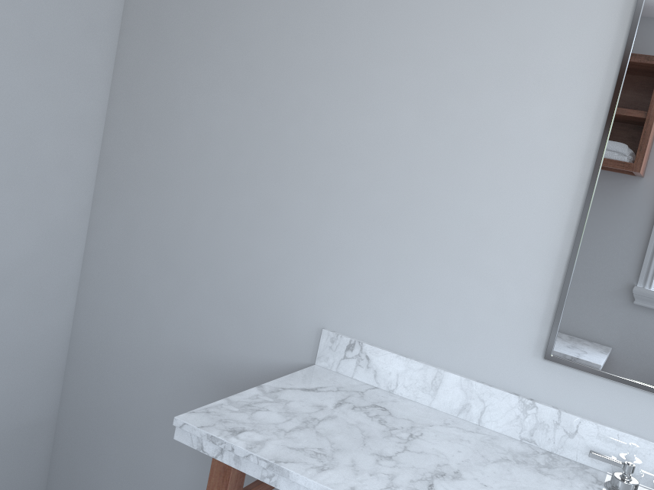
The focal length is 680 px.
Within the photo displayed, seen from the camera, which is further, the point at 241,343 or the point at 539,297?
the point at 241,343

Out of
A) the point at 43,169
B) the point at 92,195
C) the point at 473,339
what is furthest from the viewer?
the point at 92,195

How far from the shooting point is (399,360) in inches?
73.1

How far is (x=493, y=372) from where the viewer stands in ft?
5.76

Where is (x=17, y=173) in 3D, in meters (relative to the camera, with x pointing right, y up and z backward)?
(-0.96, 0.22, -2.12)

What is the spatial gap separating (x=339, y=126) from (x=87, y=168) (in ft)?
3.14

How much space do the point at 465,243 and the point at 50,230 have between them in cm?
139

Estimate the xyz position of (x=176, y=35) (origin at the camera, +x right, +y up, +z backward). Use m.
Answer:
(-0.49, 0.68, -2.22)

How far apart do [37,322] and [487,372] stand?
1.52 m

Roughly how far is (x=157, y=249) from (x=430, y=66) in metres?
1.08

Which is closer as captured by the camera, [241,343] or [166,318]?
[241,343]

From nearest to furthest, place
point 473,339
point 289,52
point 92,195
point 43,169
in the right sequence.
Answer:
point 473,339 < point 289,52 < point 43,169 < point 92,195

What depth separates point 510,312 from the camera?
1.73 m

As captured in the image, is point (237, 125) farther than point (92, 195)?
No

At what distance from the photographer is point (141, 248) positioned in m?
2.31

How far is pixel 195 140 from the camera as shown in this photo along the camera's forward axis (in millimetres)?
2192

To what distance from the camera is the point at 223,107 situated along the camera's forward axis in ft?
7.01

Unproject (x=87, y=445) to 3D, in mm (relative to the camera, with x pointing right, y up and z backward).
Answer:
(-862, -722, -2447)

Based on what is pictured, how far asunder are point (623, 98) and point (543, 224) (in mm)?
346

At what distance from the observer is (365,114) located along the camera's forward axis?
1.91 meters

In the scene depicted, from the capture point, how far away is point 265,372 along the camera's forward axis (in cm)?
209

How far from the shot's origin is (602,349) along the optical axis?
1607 mm

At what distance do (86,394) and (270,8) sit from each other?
148 centimetres
